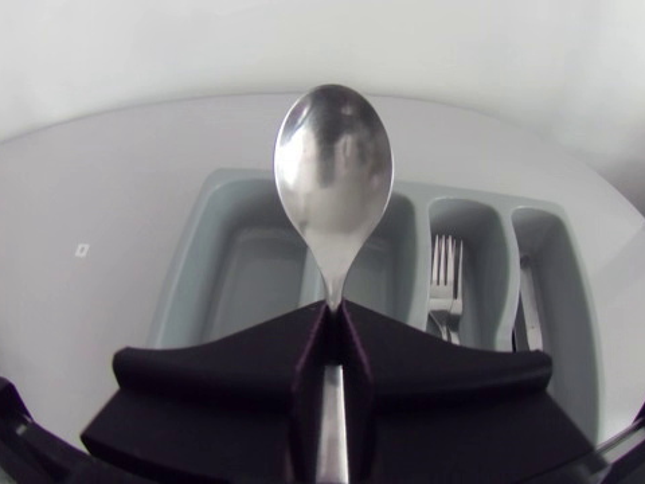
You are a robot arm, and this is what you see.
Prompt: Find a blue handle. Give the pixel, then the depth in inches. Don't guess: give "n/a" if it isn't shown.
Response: n/a

Prompt: Where in the image do you see a fork, and how far from the camera (in inches)? Don't guess: give "n/a" if it isn't shown.
Response: 446,274, 8.4 inches

Prompt: Tell me the distance from the viewpoint to the spot at 574,124. Measure in inches.
Response: 14.8 inches

Prompt: Is there a spoon in this image?
Response: yes

Prompt: If I drew a straight line from the spot at 429,222 to the spot at 554,295, how long would it be, in inches?
Response: 4.9 inches

